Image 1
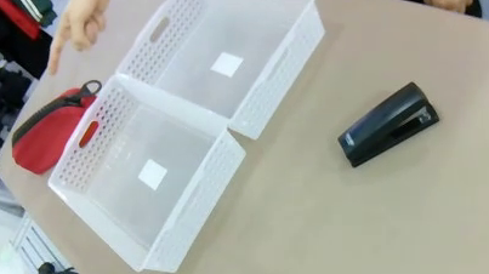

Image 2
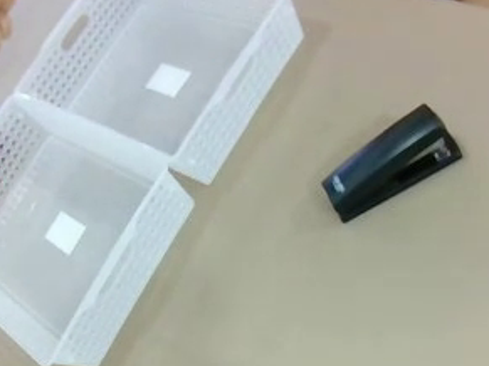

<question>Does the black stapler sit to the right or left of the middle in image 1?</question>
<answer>right</answer>
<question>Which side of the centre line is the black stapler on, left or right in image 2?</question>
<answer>right</answer>
